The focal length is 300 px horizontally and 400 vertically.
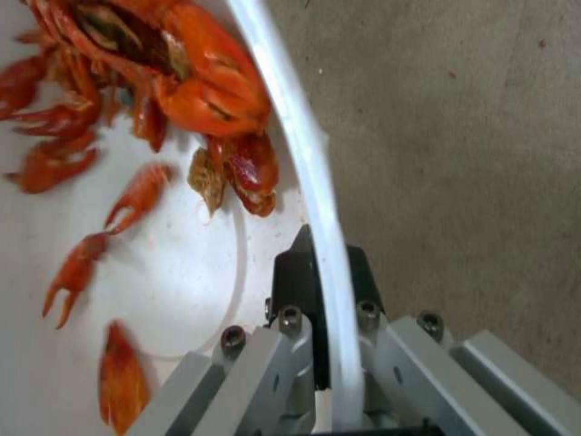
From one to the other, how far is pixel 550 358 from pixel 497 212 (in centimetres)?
30.8

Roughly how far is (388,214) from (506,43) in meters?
0.347

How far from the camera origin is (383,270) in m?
0.766

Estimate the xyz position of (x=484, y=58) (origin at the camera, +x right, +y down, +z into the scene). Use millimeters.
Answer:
(397, -244, 602)

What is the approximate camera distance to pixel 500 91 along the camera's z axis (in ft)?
1.989

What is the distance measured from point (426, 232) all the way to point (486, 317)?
216mm

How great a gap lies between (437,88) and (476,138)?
117mm

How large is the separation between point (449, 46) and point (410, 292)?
438mm

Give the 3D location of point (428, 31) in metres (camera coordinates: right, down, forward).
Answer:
(0.289, -0.292, 0.617)

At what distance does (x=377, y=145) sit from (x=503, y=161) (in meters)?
0.265

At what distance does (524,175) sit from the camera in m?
0.626

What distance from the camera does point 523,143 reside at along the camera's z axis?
614 mm

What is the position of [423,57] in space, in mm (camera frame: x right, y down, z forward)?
(283, -257, 630)

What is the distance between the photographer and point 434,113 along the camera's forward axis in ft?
2.124

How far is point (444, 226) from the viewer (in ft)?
2.269

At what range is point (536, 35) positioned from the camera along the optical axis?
572mm

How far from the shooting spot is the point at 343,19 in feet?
2.142

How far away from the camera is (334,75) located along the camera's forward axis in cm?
68.6
